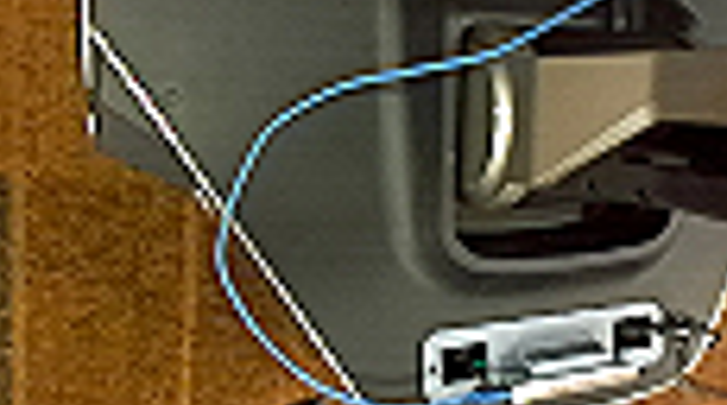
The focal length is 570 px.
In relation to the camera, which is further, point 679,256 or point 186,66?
point 679,256

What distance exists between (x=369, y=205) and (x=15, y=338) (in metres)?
0.498

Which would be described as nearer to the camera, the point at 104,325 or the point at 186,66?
the point at 186,66

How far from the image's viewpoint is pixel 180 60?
37.7cm

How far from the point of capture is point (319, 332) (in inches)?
16.25

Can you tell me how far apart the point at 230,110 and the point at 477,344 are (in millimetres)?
253

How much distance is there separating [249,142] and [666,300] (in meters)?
0.384

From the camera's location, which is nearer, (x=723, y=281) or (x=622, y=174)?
(x=622, y=174)

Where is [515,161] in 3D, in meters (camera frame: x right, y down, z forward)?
(0.093, -0.025, 0.344)

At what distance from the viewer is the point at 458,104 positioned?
15.30 inches

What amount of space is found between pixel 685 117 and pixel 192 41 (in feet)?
0.966

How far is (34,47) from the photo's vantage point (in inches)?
24.74

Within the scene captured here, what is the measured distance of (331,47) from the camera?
1.285 ft

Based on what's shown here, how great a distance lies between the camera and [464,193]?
0.385m

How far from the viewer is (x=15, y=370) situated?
0.683 m

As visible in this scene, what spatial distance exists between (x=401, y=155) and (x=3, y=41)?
477 mm

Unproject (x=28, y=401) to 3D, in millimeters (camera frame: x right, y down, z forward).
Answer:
(-379, 226, 692)

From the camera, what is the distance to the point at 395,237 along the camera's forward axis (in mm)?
416

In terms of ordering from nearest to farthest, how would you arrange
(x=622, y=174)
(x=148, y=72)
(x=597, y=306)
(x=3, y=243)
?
(x=622, y=174)
(x=148, y=72)
(x=597, y=306)
(x=3, y=243)

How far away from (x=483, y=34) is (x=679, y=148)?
136mm

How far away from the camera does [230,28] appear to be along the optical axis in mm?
381

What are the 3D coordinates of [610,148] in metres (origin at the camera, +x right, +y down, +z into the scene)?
(0.132, -0.029, 0.298)

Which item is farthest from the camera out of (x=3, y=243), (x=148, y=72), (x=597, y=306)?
(x=3, y=243)
